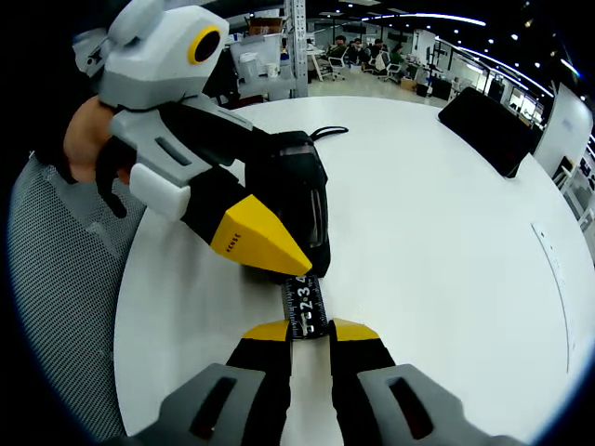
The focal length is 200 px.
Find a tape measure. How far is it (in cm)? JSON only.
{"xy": [302, 296], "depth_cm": 11.8}
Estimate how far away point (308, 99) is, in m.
0.39
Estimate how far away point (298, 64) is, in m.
0.66
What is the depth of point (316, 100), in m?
0.38
